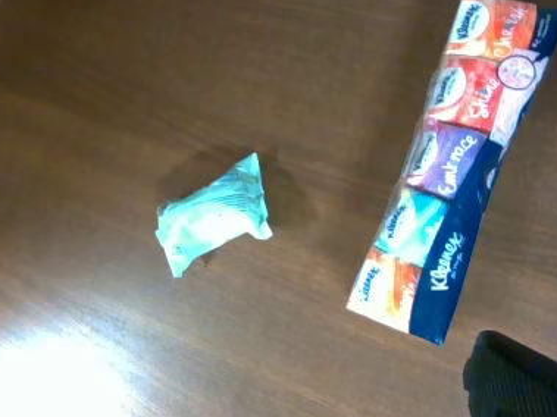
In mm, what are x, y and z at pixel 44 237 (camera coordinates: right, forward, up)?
(-263, 515, -32)

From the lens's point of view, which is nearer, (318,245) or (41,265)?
(318,245)

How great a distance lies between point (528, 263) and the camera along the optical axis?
0.40 metres

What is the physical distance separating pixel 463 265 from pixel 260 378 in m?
0.21

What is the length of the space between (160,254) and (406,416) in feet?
0.88

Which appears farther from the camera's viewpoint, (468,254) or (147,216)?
(147,216)

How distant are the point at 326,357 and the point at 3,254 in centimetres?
38.1

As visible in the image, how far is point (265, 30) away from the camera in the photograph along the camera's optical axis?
0.47 metres

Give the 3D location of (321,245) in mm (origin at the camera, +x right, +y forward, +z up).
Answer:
(38, 442, -34)

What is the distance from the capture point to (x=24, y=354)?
509 mm

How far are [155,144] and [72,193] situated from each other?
0.369 ft

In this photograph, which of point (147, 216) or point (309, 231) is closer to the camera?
point (309, 231)

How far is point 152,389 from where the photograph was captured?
18.46 inches

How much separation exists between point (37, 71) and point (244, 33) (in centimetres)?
25.9

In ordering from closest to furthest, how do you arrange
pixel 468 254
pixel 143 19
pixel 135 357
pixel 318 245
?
pixel 468 254 < pixel 318 245 < pixel 135 357 < pixel 143 19

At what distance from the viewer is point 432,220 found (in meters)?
0.36

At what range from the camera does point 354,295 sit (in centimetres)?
37.8

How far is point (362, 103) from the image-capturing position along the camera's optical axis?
1.460 ft

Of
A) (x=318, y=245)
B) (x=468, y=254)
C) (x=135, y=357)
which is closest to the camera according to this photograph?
(x=468, y=254)

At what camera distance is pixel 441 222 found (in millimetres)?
359

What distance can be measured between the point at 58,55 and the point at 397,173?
0.41m

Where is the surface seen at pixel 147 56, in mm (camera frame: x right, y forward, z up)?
(-143, 504, 166)

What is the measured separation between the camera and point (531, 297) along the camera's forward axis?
1.309ft
